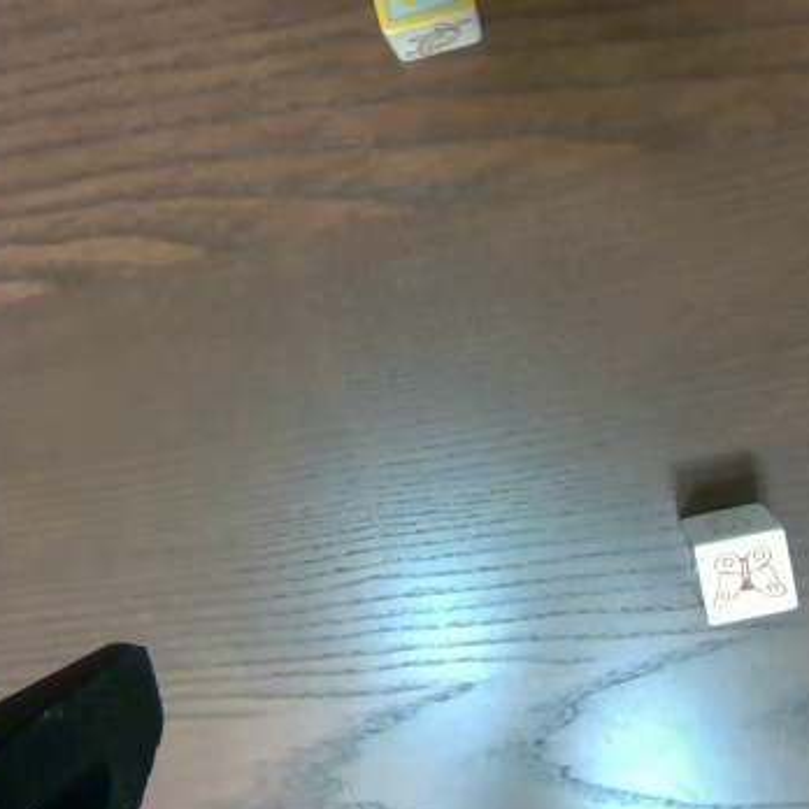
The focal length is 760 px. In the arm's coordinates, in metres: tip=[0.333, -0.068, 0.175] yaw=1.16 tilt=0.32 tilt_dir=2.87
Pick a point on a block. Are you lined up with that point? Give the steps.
Block: at (735, 535)
Going straight down, the gripper lands at: (517, 442)
Error right in the image ≈ 0.073 m
Error up in the image ≈ -0.024 m
Image right, in the arm's axes = (cos(yaw), sin(yaw)) = (cos(1.16), sin(1.16)) = (0.399, 0.917)
Image up, in the arm's axes = (-sin(yaw), cos(yaw)) = (-0.917, 0.399)
Move = error right × image right + error up × image up = 0.073 × (0.399, 0.917) + (-0.024) × (-0.917, 0.399) = (0.051, 0.057) m
Goal = tip + move = (0.333, -0.068) + (0.051, 0.057) = (0.384, -0.011) m
Length of the move = √(0.051² + 0.057²) = 0.076 m
Lined up (within 0.02 m)? 0.076 ≥ 0.02, so no
